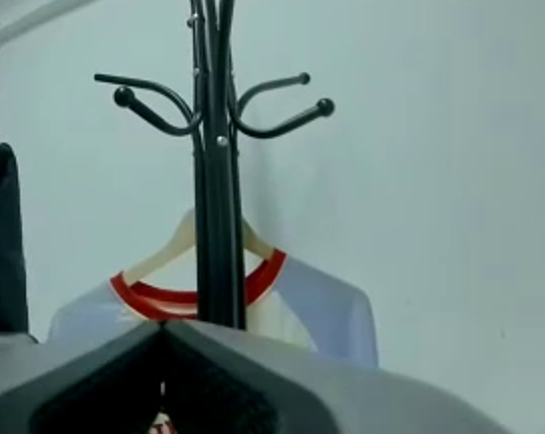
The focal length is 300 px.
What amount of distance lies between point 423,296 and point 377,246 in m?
0.132

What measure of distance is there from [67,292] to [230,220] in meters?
0.624

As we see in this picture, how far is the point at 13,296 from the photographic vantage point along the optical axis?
117 mm

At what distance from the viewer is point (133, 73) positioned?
74.7cm

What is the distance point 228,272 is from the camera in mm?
324

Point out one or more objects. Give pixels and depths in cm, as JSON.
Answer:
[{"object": "coat stand", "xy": [220, 155], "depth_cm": 33.4}]

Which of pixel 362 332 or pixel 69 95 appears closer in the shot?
pixel 362 332

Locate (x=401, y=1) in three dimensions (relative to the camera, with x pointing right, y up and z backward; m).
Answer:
(0.369, 0.524, -0.686)

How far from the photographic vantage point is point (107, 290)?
353mm

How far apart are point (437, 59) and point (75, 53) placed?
1088 millimetres

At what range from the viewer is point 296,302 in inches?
16.81

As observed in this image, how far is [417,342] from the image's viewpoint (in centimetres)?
59.5

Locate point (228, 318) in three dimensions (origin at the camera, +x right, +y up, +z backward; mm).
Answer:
(-42, -107, -318)

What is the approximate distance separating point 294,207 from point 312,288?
0.245m

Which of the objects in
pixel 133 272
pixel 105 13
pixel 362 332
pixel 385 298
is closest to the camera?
pixel 133 272

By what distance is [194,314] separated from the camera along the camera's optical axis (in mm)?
382

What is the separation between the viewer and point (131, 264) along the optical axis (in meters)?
0.670

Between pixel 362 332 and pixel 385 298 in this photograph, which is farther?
pixel 385 298
